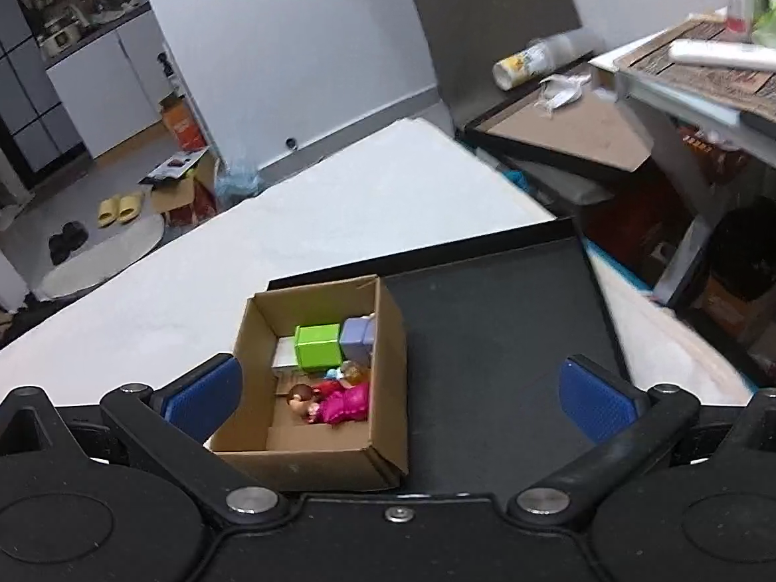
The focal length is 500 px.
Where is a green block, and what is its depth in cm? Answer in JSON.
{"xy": [317, 341], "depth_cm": 52.1}
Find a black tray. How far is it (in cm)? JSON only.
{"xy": [493, 311], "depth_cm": 55.7}
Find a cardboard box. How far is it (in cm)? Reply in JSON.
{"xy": [261, 440], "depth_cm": 48.1}
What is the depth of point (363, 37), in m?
1.778
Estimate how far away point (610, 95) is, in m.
0.482
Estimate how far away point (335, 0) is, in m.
1.656
